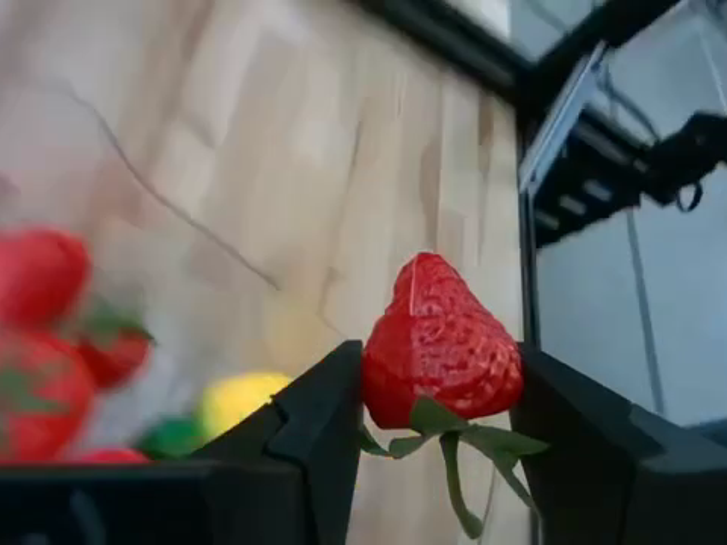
- Determine whether the surface at (196, 161) is located at a distance greater than 20 inches from the camera.
= nope
- Between the surface at (503, 152) and the surface at (665, 397), what's the distance? In inches, please. Number only.
= 86.9
- please estimate depth for the surface at (368, 199)
In inches, please. Number only.
= 14.8
- How far does the surface at (230, 182) lie from the point of view of this shot? In inches, please. Number only.
= 12.6
- quick q: the surface at (665, 397) farther from cam than the surface at (503, 152)?
= yep
- How far is the surface at (396, 112) located from the surface at (230, 182)? In inches, please. Number only.
= 7.0
